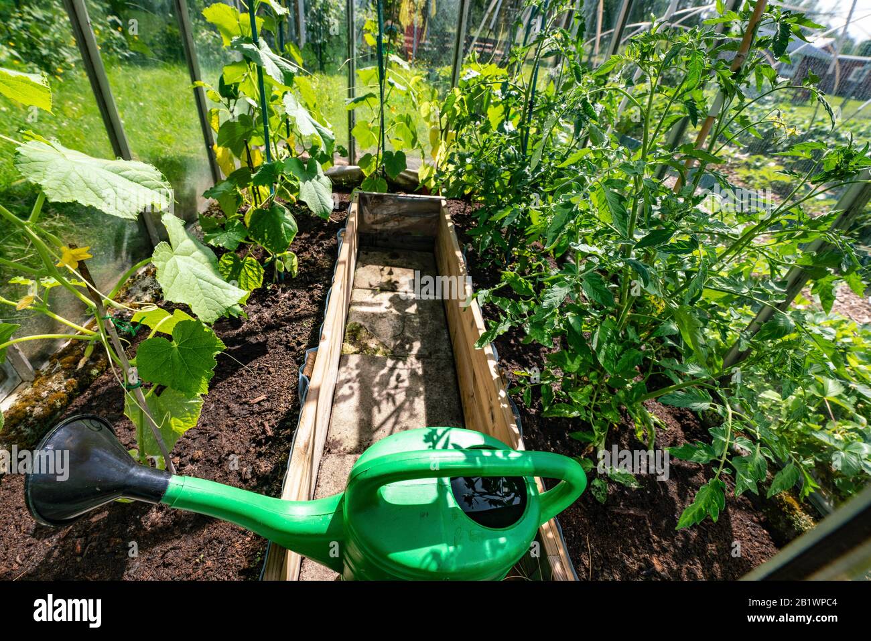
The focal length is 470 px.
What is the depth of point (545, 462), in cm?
54.8
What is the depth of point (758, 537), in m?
0.936
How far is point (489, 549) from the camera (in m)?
0.574
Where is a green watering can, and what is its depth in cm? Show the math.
Location: (356, 524)
Endpoints: (25, 485), (560, 511)
Apparent size = sqrt((560 - 25)^2 + (511 - 485)^2) = 536 px
Actual size ≈ 65.9 cm
Distance from the camera = focal length * actual size / apparent size = 470 * 65.9 / 536 = 57.8 cm
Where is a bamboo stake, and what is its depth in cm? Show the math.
Location: (124, 360)
Endpoints: (72, 245), (173, 473)
Apparent size = sqrt((173 - 72)^2 + (473 - 245)^2) = 249 px
Actual size ≈ 35.3 cm
Distance from the camera = focal length * actual size / apparent size = 470 * 35.3 / 249 = 66.6 cm
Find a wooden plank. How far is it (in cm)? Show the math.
Location: (318, 402)
Endpoints: (279, 579), (357, 203)
Apparent size = sqrt((357 - 279)^2 + (579 - 203)^2) = 384 px
Actual size ≈ 82.1 cm
Distance from the camera = focal length * actual size / apparent size = 470 * 82.1 / 384 = 100.5 cm
